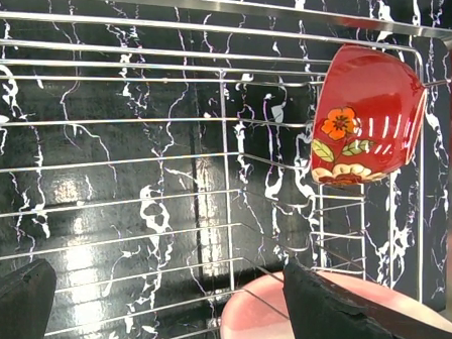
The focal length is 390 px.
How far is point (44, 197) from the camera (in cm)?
29.8
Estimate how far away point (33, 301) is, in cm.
12.5
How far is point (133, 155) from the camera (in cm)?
32.5
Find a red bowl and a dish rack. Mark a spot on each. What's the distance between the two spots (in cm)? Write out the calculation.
Red bowl: pixel (370, 109), depth ≈ 28.1 cm
Dish rack: pixel (38, 99), depth ≈ 29.0 cm
Difference in the image plane ≈ 24.2 cm
Depth difference = 29.0 − 28.1 = 0.9 cm
Total distance = √(difference in the image plane² + depth difference²) = √(24.2² + 0.9²) = 24.2 cm
